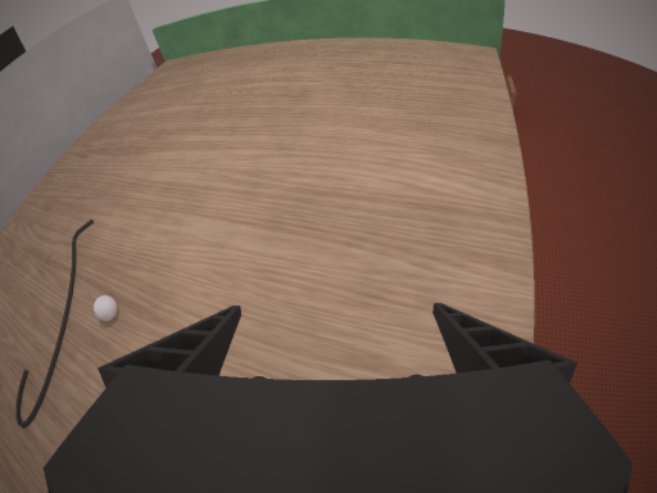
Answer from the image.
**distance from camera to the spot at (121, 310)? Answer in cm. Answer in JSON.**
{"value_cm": 32.2}

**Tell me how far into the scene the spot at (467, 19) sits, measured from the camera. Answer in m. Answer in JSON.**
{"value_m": 0.567}

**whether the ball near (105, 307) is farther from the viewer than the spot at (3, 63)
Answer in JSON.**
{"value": false}

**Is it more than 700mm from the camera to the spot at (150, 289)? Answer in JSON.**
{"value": false}

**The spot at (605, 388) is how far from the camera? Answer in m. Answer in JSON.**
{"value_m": 0.896}

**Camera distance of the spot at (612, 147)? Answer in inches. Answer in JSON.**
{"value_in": 65.1}

